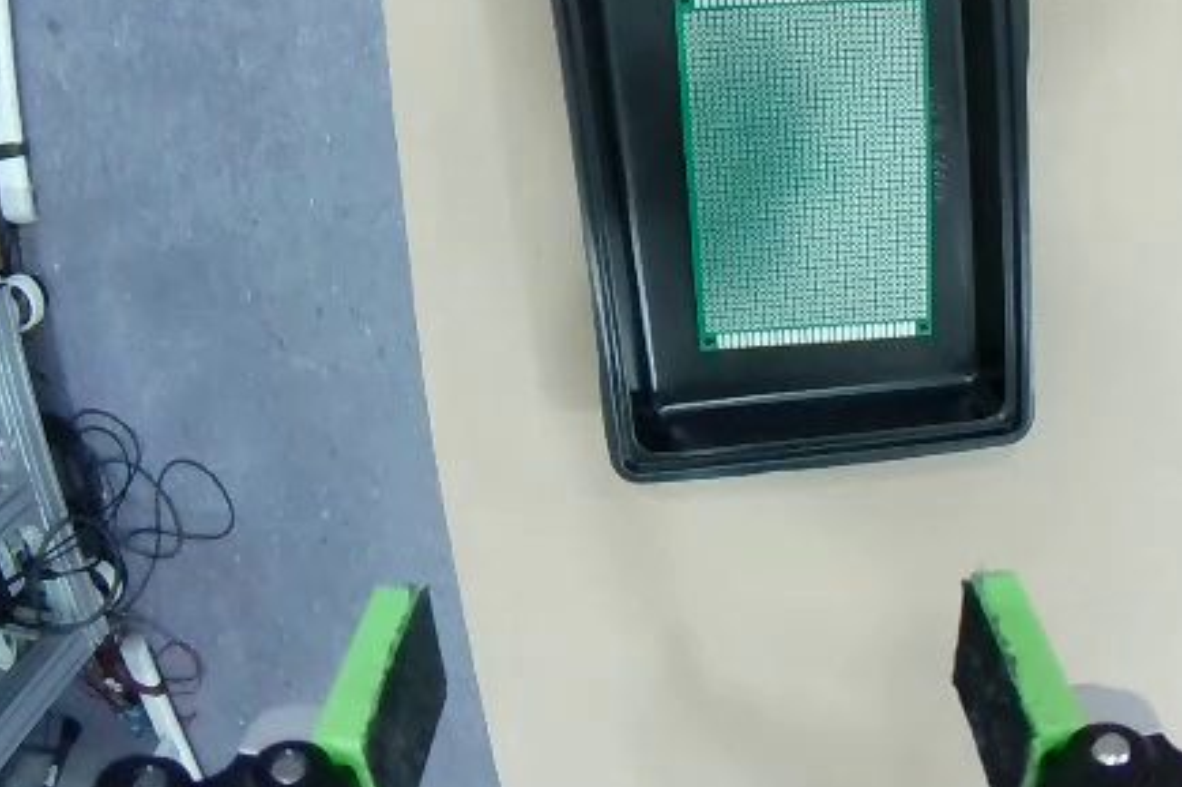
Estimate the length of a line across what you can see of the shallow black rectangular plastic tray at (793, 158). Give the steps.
Actual size: about 13.4 cm
Edges: (579, 179), (1026, 136)
Size in the image = sqrt((1026 - 579)^2 + (179 - 136)^2) = 449 px
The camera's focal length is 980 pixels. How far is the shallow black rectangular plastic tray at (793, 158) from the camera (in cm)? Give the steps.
Distance from the camera = focal length * actual size / size in the image = 980 * 13.4 / 449 = 29.2 cm
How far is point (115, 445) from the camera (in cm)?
134.8
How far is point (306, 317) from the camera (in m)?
1.268
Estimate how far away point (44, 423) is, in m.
1.306
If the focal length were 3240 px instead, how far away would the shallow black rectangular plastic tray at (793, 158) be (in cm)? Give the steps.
Distance from the camera = focal length * actual size / size in the image = 3240 * 13.4 / 449 = 96.7 cm
